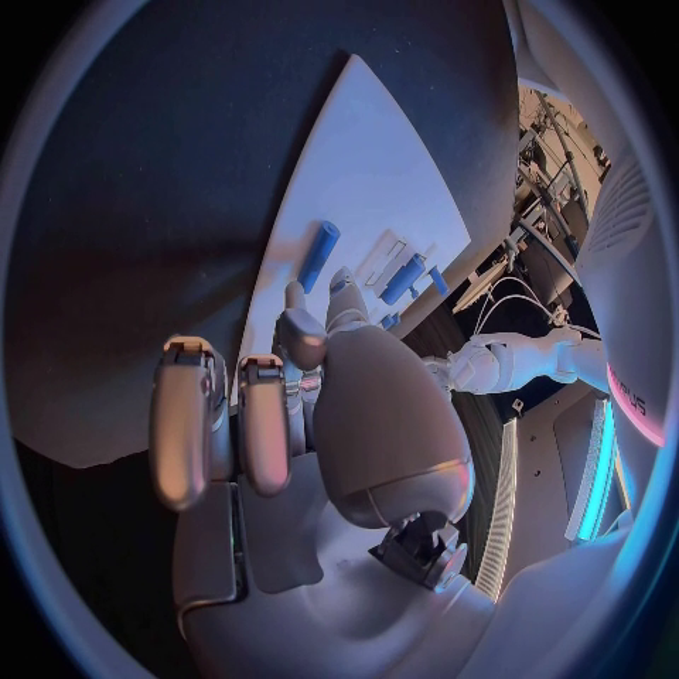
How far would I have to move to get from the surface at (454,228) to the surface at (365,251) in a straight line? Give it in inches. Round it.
7 in
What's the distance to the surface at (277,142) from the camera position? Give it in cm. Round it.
That's 7 cm.
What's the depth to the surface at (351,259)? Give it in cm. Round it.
It's about 18 cm away.
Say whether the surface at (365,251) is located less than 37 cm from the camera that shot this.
Yes
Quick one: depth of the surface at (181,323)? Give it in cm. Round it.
Roughly 13 cm from the viewpoint.
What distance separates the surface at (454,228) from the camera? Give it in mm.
It's about 240 mm away.
